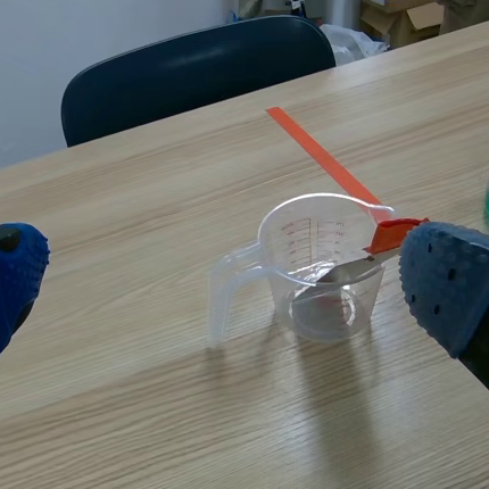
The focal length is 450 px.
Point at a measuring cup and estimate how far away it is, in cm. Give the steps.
Pixel: (315, 232)
Edges: (301, 196), (301, 336)
Size in the image = 336 - 196 = 140 px
Physical size ~ 10.6 cm
Depth = focal length * physical size / size in the image = 450 * 10.6 / 140 = 34.1 cm
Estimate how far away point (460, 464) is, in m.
0.268
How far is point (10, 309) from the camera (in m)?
0.097
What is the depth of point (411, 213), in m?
0.432
